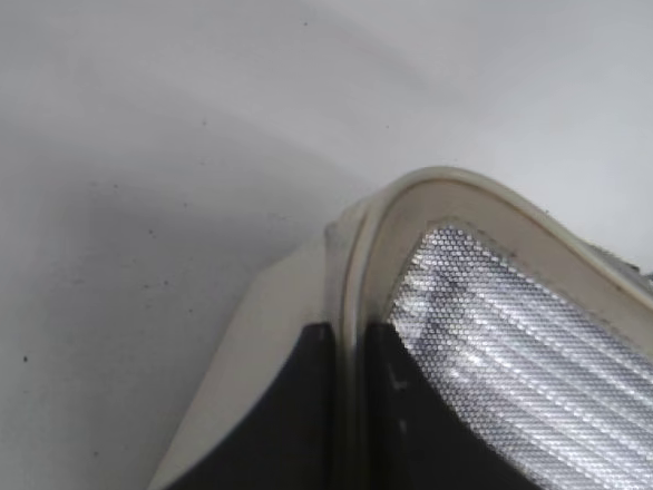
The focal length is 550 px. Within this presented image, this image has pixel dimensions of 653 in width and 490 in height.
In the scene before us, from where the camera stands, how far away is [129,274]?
0.775 feet

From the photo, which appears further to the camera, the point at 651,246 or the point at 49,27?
the point at 651,246

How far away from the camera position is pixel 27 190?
0.23m

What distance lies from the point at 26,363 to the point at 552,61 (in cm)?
30.0

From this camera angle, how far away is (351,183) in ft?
0.88

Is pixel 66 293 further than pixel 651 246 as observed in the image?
No

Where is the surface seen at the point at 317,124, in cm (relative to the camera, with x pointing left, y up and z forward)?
(0.5, 5.9, 26.7)

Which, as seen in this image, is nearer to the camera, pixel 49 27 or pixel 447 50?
pixel 49 27

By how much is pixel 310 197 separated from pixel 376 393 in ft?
0.57

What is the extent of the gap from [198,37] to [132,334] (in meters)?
0.14

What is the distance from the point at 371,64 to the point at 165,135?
4.32 inches

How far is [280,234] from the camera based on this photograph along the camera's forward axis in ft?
0.84

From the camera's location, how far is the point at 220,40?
0.854 ft

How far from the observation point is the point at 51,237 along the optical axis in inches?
9.08

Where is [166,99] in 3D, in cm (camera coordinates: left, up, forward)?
(7.3, 6.7, 25.0)

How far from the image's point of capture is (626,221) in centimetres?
30.2

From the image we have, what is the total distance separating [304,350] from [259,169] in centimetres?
16.3

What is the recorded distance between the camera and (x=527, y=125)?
0.30m

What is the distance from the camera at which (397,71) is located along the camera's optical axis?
0.924ft

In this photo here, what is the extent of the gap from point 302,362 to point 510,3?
28.0 centimetres

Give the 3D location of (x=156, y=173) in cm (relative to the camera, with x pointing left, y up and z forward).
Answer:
(7.6, 3.2, 24.5)
